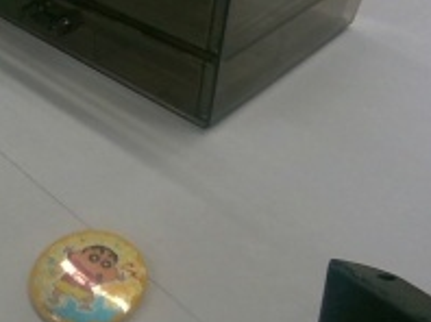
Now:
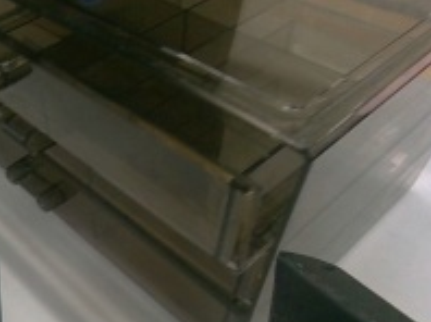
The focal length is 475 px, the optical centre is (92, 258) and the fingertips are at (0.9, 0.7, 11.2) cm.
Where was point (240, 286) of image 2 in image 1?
[211, 38]
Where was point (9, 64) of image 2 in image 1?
out of view
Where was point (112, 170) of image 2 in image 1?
out of view
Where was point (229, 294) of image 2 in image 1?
[203, 48]
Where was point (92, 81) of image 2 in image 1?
out of view
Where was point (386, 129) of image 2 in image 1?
out of view
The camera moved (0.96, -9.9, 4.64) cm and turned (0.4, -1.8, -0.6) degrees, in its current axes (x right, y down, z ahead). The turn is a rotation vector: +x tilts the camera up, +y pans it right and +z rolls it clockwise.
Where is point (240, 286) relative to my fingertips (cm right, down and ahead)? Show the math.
Match in image 1: (211, 38)
Lens distortion: small
Corrected for the turn = (211, 38) rotated by (-0.4, 1.8, 0.6) degrees = (229, 42)
Parallax in y = 42 - 286 = -244 px
Pixels from centre = 42 - 258 = -216 px
Depth = (focal length * move down - pixels from centre * move ahead) / parallax = (475 * (-9.9) - (-216) * 4.64) / (-244) = (-4702.5 - (-1002.24)) / (-244) = -3700.26 / (-244) = 15.2 cm
Right of the camera = (x - centre x) * depth / focal length = (240 - 92) * 15.2 / 475 = 4.7 cm
Down from the camera = (y - centre y) * depth / focal length = (286 - 258) * 15.2 / 475 = 0.9 cm
From the fingertips = (right, down, depth) - fingertips = (4.7, 0.9, 15.2) - (0.9, 0.7, 11.2) = (3.8, 0.2, 4.0) cm
Between the fingers? no
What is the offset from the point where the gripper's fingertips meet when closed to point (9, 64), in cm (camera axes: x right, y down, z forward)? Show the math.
Match in image 1: out of view, so can't triangulate
Depth: about 15.1 cm
Right of the camera = (x - centre x) * depth / focal length = (9 - 92) * 15.1 / 475 = -2.6 cm
Down from the camera = (y - centre y) * depth / focal length = (64 - 258) * 15.1 / 475 = -6.2 cm
From the fingertips = (right, down, depth) - fingertips = (-2.6, -6.2, 15.1) - (0.9, 0.7, 11.2) = (-3.5, -6.9, 3.9) cm
Between the fingers? no
